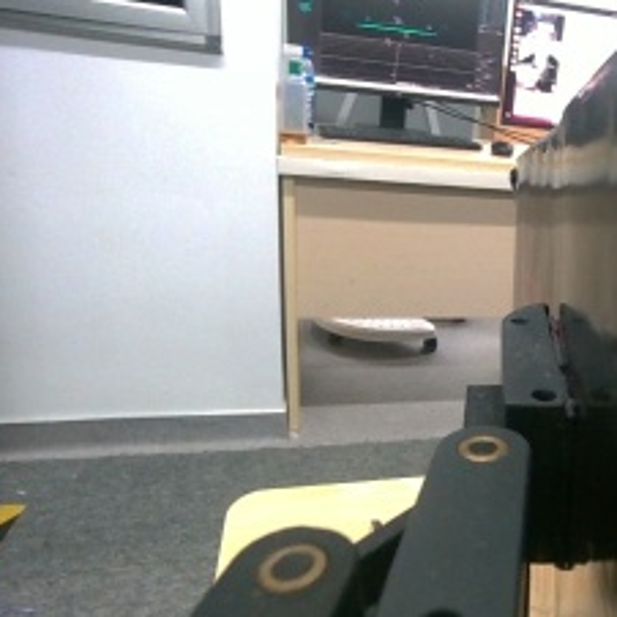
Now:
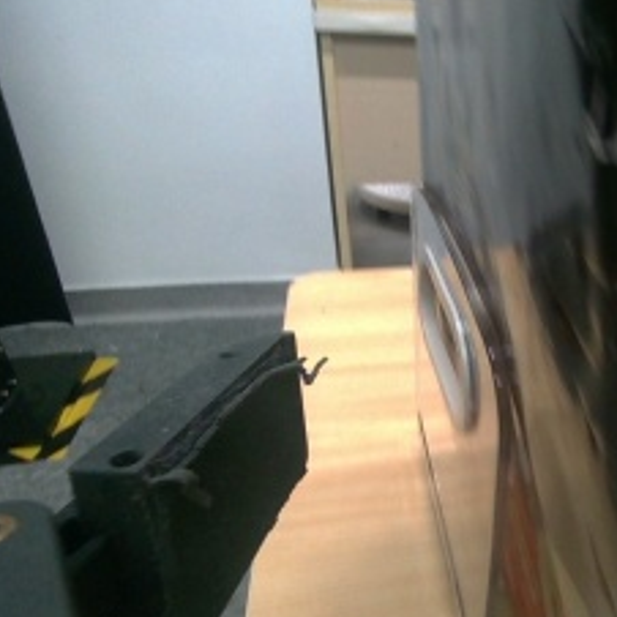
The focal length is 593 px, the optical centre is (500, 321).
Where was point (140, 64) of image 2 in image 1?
[93, 198]
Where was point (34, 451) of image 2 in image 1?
out of view
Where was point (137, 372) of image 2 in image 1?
[46, 522]
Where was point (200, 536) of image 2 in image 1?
on the gripper
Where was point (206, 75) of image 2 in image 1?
[161, 211]
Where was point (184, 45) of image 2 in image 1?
[141, 182]
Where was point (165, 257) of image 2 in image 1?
[95, 390]
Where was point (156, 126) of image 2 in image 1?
[103, 259]
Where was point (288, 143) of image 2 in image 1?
[240, 278]
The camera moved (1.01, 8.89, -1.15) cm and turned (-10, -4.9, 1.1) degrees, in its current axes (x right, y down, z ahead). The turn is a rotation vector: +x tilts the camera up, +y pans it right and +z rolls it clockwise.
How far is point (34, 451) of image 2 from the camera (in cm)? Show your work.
Same point in image 1: out of view, so can't triangulate
Estimated depth ≈ 108.4 cm
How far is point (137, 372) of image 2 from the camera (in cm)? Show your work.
Same point in image 1: (46, 522)
Lens distortion: too large to triangulate
Estimated depth ≈ 130.6 cm
